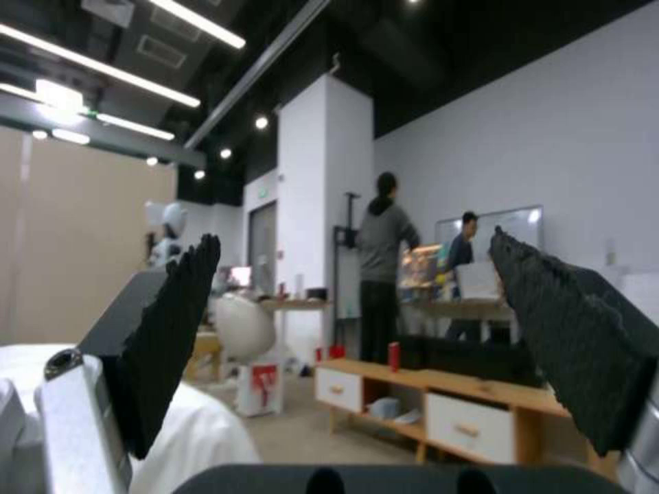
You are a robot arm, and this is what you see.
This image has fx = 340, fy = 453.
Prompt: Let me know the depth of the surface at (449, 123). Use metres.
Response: It's roughly 5.160 m from the lens.

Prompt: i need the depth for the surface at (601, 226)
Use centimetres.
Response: Looks like 367.0 cm.

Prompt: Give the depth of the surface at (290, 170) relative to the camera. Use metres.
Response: 5.116 m, roughly.

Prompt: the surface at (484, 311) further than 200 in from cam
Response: No

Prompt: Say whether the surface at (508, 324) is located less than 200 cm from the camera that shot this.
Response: No

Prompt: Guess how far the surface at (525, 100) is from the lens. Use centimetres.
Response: About 438.4 cm from the camera.

